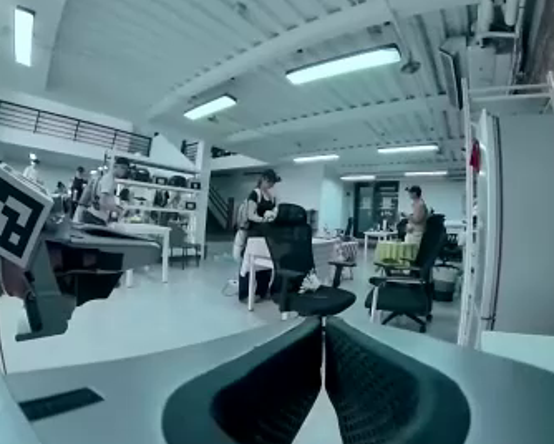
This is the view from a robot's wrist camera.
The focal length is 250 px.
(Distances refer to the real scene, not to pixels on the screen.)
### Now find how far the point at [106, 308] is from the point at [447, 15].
About 4.42m.

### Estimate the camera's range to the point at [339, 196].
4.79m or so.

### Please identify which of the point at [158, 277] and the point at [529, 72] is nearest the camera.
The point at [529, 72] is in front.

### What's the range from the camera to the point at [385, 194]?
4.36m, roughly.

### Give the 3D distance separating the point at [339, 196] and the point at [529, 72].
Estimated: 3.74m.

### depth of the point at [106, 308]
Depth: 2.51m.

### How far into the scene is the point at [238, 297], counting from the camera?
Maybe 3.10m.

